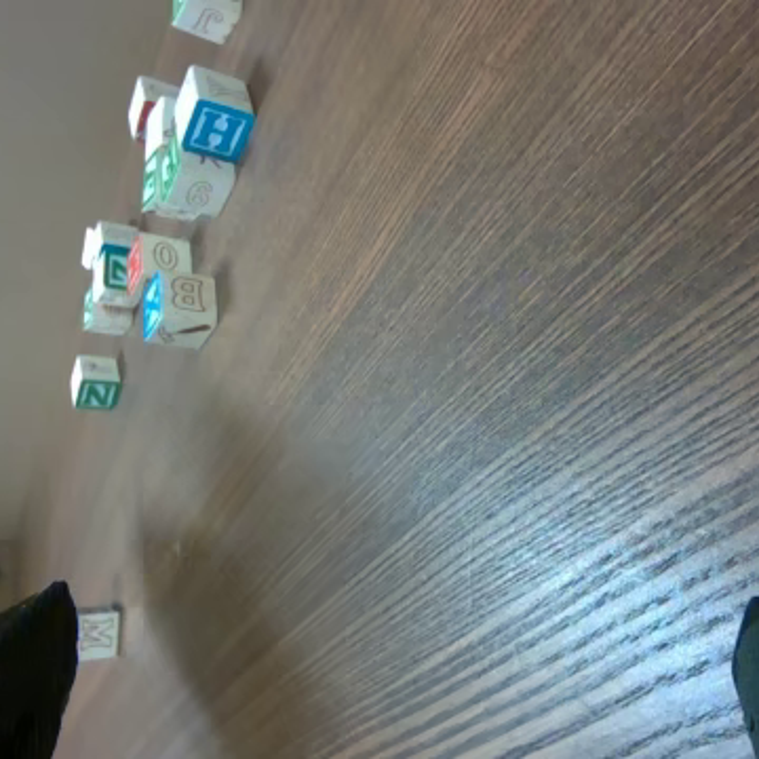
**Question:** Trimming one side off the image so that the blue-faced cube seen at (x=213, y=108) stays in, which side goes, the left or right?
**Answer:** Right.

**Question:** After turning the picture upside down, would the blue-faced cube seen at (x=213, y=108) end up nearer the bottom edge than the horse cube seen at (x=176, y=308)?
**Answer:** Yes.

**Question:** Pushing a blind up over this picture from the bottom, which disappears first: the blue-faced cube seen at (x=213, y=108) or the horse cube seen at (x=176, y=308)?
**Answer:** The horse cube.

